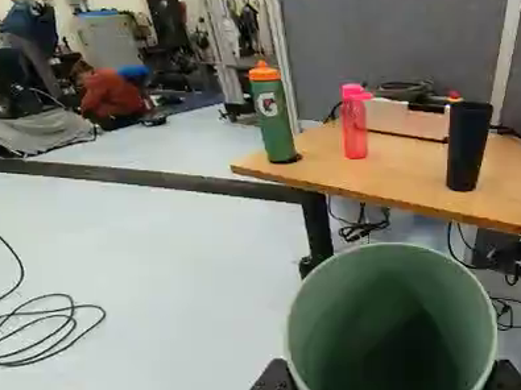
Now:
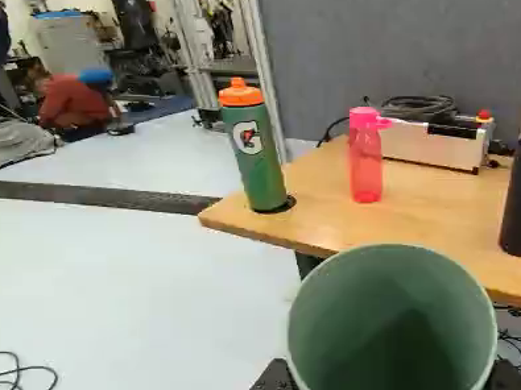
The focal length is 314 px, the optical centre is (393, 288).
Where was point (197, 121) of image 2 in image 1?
[223, 114]
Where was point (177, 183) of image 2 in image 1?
[204, 167]
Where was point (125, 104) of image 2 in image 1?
[157, 99]
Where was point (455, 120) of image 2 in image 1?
[432, 100]
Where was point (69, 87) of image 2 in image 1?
[108, 80]
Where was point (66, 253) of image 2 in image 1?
[110, 221]
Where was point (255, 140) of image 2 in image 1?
[273, 107]
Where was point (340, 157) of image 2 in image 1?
[339, 127]
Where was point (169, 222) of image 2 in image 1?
[198, 198]
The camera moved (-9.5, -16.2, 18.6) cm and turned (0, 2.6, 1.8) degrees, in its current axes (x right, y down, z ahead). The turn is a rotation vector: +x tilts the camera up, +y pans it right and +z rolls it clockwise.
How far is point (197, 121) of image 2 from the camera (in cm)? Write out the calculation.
In image 1: (223, 114)
Lens distortion: small
Without the rotation = (223, 114) rotated by (0, -2.6, -1.8) degrees = (199, 115)
Parallax in y = 115 − 121 = -6 px, too small to triangulate
Depth by eye ≈ 326.0 cm
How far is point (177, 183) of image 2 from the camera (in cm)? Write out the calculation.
In image 1: (204, 167)
Lens distortion: small
Without the rotation = (204, 167) rotated by (0, -2.6, -1.8) degrees = (180, 170)
Parallax in y = 170 − 183 = -13 px
Pixels from centre = 170 − 288 = -118 px
Depth = (focal length × move down − pixels from centre × move ahead) / parallax = (314 × (-16.2) − (-118) × 18.6) / (-13) = (-5086.8 − (-2194.8)) / (-13) = -2892 / (-13) = 222.5 cm
